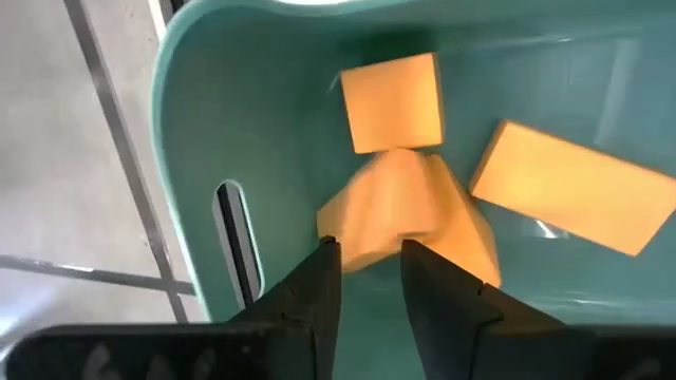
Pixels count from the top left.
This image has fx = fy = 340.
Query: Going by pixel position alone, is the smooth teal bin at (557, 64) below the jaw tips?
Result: no
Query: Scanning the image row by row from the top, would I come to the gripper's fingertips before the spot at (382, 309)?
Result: yes
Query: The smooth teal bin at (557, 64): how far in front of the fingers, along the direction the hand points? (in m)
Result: approximately 0.041 meters
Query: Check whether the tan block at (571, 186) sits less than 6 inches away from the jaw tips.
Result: yes
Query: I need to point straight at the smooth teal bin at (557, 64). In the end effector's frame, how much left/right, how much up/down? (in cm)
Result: right 7.1 centimeters; up 5.7 centimeters
